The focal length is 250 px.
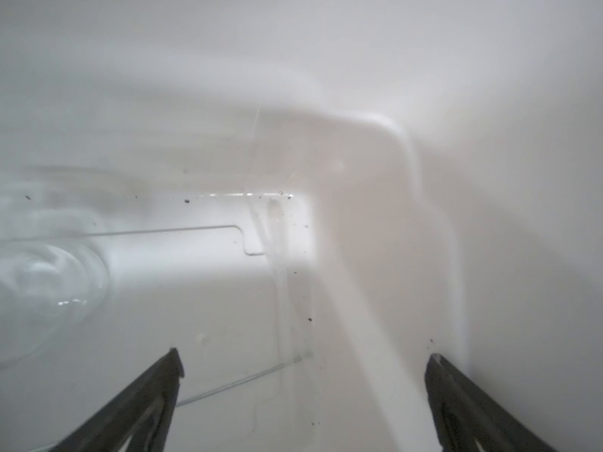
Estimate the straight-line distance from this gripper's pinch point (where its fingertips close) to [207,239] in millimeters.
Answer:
104

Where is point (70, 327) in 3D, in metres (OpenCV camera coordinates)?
(-0.129, 0.053, 0.142)

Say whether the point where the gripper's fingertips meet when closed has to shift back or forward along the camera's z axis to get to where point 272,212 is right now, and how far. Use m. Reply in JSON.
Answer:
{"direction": "forward", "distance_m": 0.086}

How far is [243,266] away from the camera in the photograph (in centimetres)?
17.4

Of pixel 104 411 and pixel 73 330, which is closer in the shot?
pixel 104 411

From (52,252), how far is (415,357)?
0.19m

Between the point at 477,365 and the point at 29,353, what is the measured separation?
21.0cm

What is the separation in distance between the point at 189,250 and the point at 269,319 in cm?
7.0

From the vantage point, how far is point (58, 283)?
5.54 inches

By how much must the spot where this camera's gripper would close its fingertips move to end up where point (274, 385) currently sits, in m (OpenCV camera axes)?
(-0.018, 0.054, 0.084)

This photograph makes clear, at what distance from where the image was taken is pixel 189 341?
16.1 cm

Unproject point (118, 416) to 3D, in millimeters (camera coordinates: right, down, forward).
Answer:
(-48, 47, 66)

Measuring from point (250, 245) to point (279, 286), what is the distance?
0.03 metres

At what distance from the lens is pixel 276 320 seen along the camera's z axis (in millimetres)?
180

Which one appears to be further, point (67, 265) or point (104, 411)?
point (67, 265)

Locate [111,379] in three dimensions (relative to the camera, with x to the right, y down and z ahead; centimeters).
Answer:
(-11.1, 8.3, 14.8)

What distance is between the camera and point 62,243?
0.465ft

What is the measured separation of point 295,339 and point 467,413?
0.416ft

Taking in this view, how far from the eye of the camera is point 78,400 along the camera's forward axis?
0.14 m

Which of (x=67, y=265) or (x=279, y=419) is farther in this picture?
(x=279, y=419)

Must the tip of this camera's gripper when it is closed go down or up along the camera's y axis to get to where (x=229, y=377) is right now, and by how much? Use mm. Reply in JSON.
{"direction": "down", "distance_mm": 43}

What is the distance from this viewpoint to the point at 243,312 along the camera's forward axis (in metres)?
0.17

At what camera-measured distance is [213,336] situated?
16.6cm

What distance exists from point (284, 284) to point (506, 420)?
13.5 centimetres

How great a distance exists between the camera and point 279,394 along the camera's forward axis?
0.586 ft
